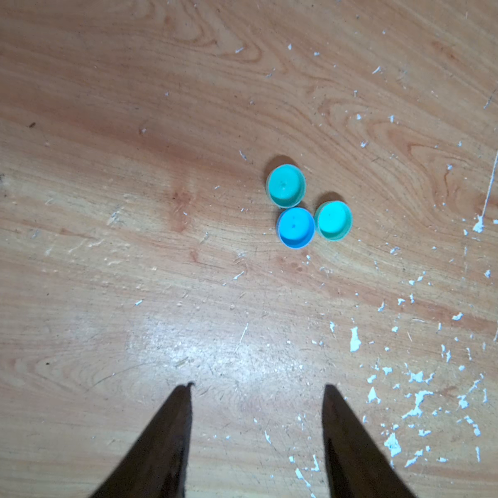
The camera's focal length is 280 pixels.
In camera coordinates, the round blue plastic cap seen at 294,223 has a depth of 195 mm.
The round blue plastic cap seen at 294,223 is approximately 27 mm in width.
